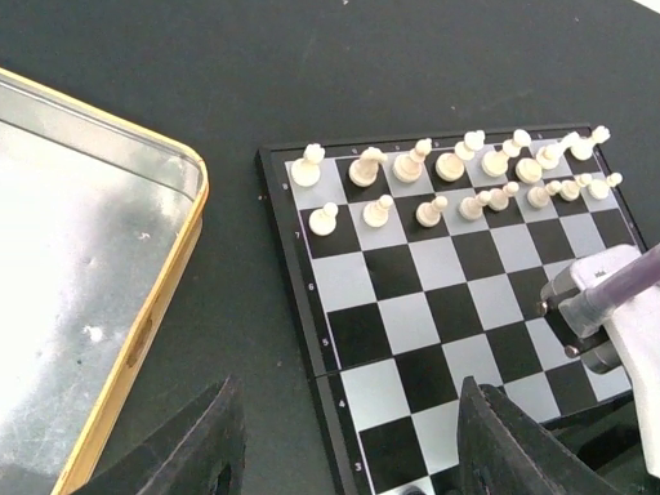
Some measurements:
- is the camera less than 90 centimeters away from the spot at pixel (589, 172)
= yes
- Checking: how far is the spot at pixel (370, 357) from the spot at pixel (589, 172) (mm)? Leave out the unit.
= 240
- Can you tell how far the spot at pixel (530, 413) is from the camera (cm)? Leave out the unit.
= 29.3
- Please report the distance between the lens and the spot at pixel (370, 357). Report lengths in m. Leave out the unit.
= 0.279
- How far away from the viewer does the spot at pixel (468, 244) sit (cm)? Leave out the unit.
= 32.4
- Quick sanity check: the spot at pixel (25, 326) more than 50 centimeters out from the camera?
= no
